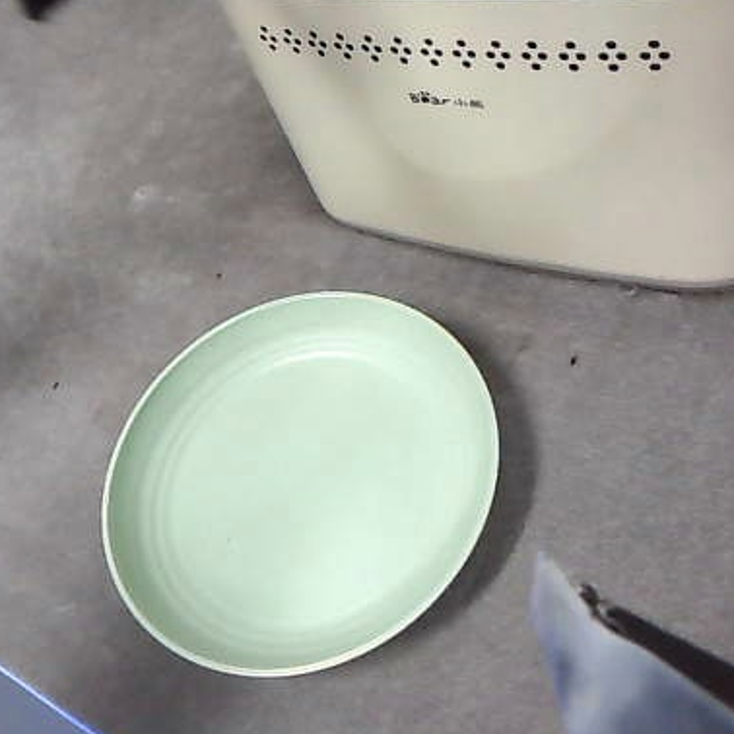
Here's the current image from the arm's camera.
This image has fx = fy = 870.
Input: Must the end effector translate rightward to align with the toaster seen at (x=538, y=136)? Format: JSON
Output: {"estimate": true}
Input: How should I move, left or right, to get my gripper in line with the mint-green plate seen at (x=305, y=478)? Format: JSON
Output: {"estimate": "right"}
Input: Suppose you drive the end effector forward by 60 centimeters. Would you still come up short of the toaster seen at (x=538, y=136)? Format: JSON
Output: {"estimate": false}
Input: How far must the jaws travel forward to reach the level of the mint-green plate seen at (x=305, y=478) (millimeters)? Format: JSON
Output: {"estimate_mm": 275}
